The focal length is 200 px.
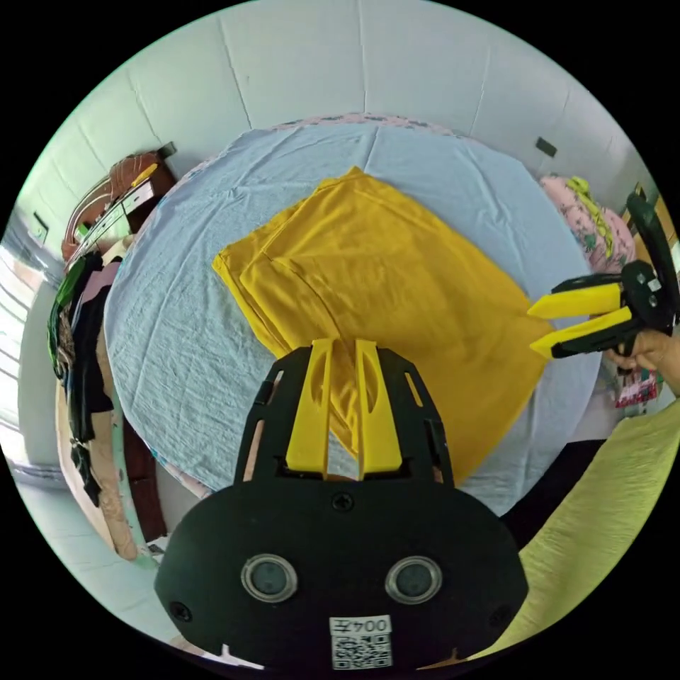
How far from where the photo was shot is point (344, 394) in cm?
17.8

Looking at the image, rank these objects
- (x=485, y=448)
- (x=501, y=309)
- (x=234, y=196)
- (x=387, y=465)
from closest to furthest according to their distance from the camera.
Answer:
(x=387, y=465)
(x=485, y=448)
(x=501, y=309)
(x=234, y=196)

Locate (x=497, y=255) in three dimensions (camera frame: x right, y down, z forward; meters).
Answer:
(0.238, -0.140, 0.233)

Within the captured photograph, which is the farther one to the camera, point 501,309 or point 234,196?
point 234,196

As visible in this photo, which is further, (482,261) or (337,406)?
(482,261)

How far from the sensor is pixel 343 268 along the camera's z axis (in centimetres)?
22.4

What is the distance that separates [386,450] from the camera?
2.57 inches

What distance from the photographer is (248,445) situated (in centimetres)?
6.5

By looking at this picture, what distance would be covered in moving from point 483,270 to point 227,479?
0.410m

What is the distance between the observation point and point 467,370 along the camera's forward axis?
7.22 inches

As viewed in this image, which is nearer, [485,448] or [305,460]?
[305,460]

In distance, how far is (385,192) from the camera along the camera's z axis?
25.2 centimetres

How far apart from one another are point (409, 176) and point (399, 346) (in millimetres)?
370

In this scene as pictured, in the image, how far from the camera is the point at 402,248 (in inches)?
9.08

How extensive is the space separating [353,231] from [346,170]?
227 mm

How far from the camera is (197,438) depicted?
189 mm

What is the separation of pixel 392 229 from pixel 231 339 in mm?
252

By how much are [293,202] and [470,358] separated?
36.1 cm

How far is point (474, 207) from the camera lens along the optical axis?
10.56 inches

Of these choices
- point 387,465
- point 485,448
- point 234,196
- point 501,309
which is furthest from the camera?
point 234,196

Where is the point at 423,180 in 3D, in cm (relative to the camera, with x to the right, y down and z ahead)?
(16.1, -33.0, 29.7)

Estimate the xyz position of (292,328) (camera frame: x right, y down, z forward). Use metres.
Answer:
(-0.050, -0.019, 0.195)

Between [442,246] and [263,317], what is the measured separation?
0.245m
